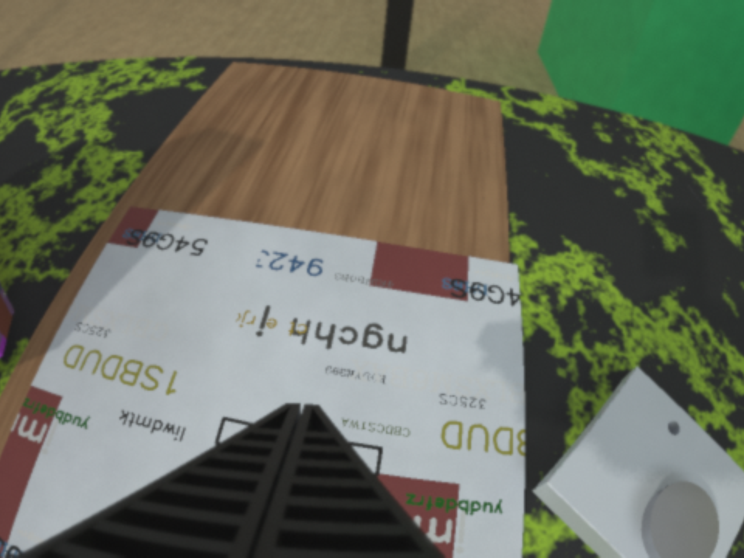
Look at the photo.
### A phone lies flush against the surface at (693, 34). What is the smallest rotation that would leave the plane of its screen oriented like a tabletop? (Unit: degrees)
90 degrees

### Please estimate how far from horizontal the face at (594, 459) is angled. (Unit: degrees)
0 degrees

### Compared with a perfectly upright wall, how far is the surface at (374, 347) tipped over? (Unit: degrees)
90 degrees

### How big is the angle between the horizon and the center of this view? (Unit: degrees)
51 degrees

